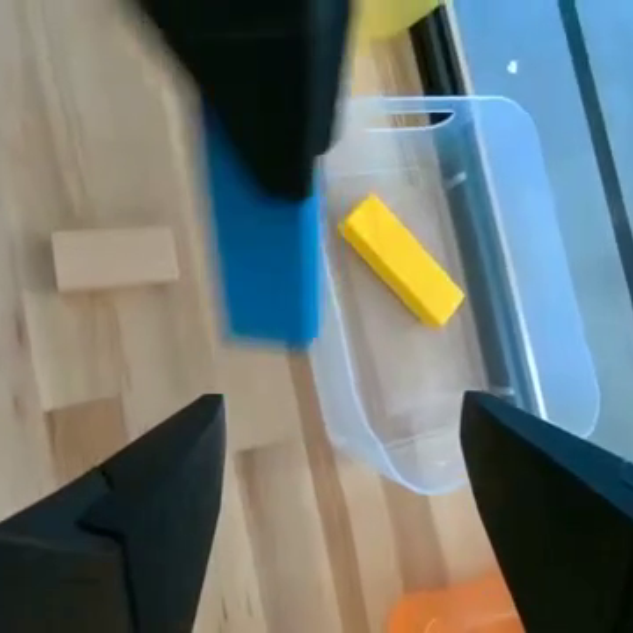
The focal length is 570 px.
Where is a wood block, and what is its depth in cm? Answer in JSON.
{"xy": [113, 259], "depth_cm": 29.4}
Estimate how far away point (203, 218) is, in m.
0.330
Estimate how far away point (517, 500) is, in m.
0.083
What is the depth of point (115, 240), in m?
0.295
